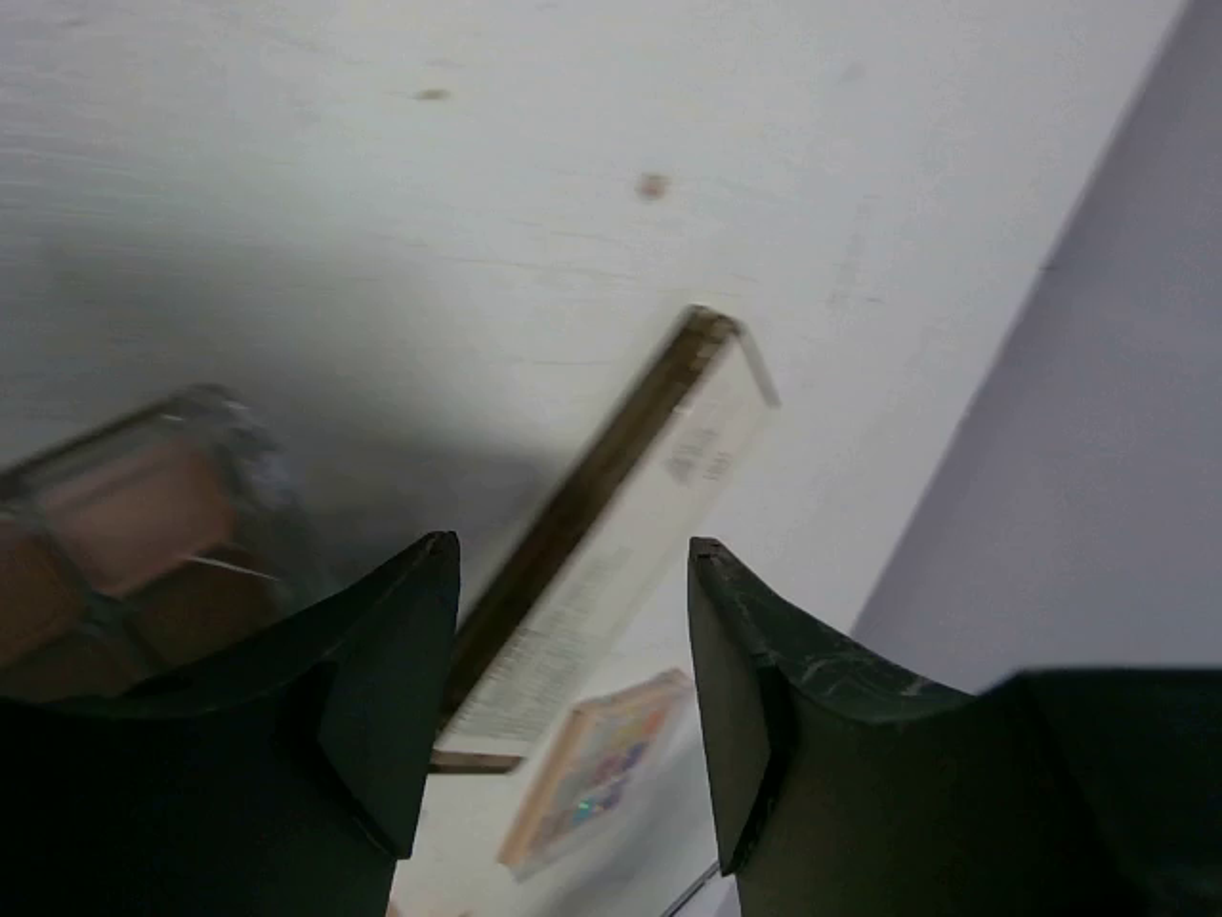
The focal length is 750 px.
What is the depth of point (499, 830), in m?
0.251
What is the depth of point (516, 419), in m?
0.152
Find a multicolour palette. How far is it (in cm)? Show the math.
Pixel: (608, 744)
Edge pixels: (518, 876), (647, 682)
Size in pixels = √((647 − 518)² + (876 − 682)²) = 233 px
Actual size ≈ 9.2 cm
Depth = focal length × actual size ÷ size in pixels = 750 × 9.2 ÷ 233 = 29.6 cm
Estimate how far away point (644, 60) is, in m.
0.128
